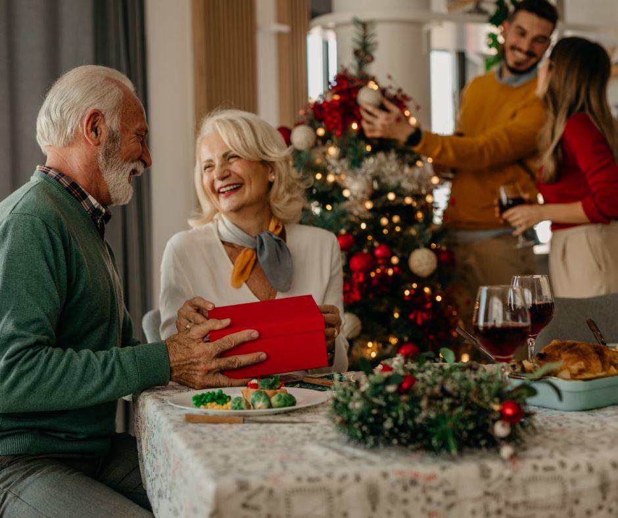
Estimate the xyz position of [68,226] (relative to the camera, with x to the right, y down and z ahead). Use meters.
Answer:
(-0.50, -0.07, 1.57)

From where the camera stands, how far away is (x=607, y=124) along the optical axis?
9.26ft

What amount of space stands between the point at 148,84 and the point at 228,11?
0.67m

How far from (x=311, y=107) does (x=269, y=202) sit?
155 centimetres

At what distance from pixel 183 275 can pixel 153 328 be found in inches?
9.4

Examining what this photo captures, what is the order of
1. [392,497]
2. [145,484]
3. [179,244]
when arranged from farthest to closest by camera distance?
1. [179,244]
2. [145,484]
3. [392,497]

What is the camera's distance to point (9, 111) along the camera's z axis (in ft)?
11.6

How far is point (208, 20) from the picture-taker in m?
4.28

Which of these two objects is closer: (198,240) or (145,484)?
(145,484)

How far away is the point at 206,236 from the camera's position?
2.17m

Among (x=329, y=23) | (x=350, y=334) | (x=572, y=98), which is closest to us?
(x=572, y=98)

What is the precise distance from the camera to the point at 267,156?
2254 millimetres

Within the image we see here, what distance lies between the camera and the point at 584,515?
3.09 feet

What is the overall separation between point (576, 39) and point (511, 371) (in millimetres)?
2091

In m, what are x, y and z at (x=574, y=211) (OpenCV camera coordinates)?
(1.02, -0.18, 2.88)

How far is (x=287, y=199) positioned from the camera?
230 cm

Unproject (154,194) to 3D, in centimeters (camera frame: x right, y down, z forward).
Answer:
(-88, -37, 423)

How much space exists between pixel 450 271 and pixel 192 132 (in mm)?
1681

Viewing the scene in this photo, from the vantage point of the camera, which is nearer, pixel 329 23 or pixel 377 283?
pixel 377 283

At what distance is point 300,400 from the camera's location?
1.29 meters

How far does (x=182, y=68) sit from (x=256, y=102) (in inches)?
19.4

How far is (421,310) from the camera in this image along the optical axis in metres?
3.65

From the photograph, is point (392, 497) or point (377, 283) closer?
point (392, 497)
